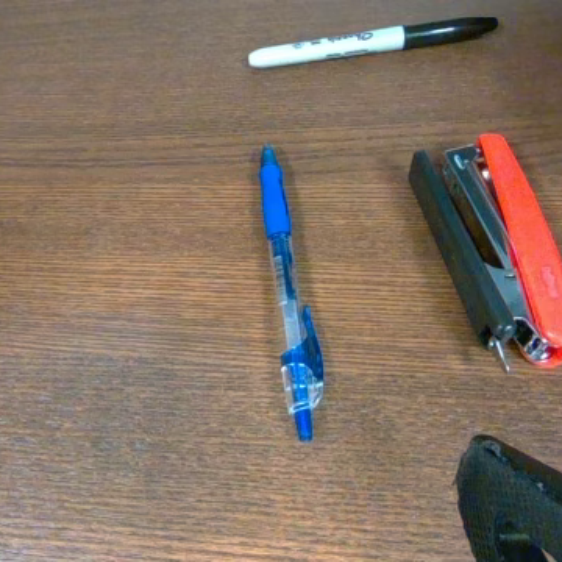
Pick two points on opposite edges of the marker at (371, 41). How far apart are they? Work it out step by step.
Actual size ≈ 13.8 cm
Opposite edges: (248, 58), (497, 25)
Size in the image = sqrt((497 - 248)^2 + (58 - 25)^2) = 251 px
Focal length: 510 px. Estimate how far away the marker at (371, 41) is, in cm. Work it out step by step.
Distance = focal length * actual size / size in the image = 510 * 13.8 / 251 = 28.0 cm
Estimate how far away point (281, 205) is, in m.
0.23
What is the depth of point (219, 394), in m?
0.20
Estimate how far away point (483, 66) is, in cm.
27.3
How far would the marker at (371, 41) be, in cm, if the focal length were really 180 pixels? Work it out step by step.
Distance = focal length * actual size / size in the image = 180 * 13.8 / 251 = 9.9 cm
